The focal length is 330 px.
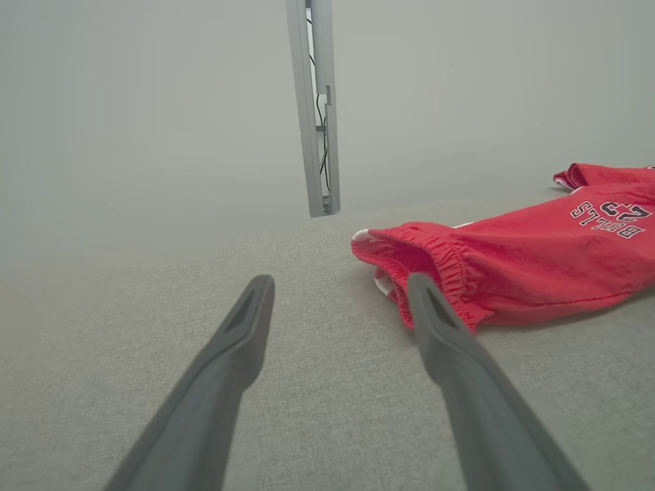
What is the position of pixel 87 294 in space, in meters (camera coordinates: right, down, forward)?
(-0.228, 0.047, 0.323)

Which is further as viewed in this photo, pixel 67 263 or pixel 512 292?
pixel 67 263

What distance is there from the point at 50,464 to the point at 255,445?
0.11 metres

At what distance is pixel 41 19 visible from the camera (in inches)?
20.25

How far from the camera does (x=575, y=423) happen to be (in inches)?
6.66

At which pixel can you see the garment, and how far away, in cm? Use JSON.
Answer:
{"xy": [524, 259], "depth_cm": 23.1}

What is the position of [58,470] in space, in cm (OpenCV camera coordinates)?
(-14.4, 12.1, 17.4)

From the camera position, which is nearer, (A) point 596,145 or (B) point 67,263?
(B) point 67,263

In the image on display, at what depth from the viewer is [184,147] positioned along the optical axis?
2.092ft

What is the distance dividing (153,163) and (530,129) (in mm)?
790

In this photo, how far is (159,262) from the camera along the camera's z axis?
14.48 inches

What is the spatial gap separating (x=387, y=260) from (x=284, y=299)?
9.1 cm

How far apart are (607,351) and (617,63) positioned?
2.627 ft

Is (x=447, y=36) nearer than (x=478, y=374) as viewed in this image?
No

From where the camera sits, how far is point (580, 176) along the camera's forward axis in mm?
452

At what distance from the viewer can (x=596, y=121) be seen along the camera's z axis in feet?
2.42

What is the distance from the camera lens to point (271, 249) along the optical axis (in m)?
0.37

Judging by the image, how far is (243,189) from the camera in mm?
694
